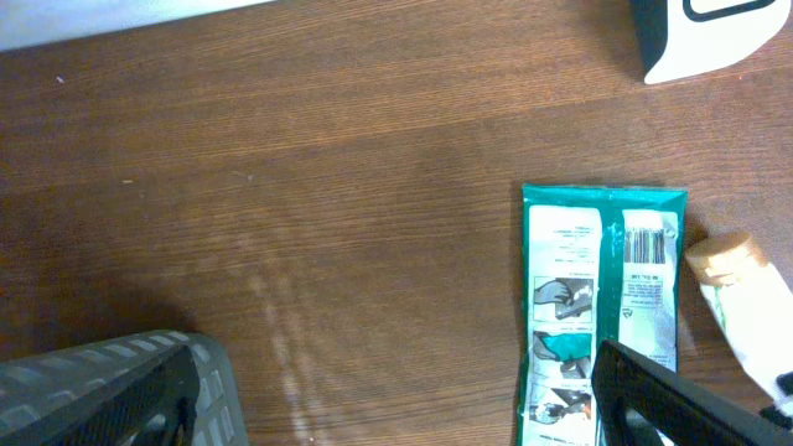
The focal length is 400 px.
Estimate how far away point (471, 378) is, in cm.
36.8
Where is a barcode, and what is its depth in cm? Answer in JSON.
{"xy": [642, 239], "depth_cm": 34.6}
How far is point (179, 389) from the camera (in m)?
0.087
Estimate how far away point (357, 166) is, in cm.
38.3
